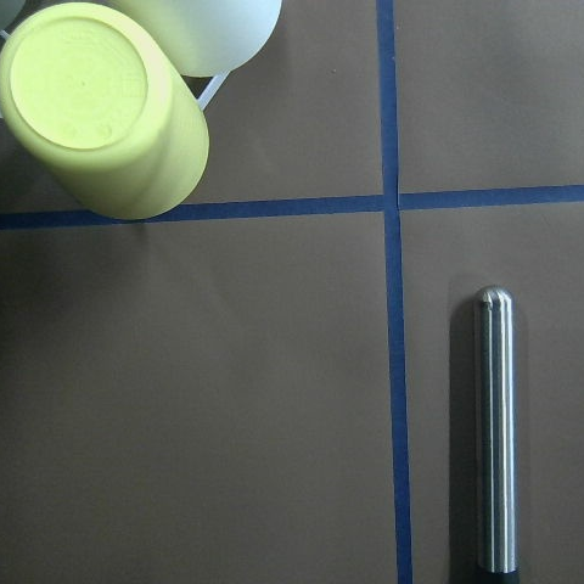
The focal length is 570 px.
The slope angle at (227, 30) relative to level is 80°.
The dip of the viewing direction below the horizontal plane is 82°.
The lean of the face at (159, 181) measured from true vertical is 4°.
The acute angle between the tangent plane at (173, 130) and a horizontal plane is 89°.
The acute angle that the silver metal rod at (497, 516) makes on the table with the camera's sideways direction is 87°.
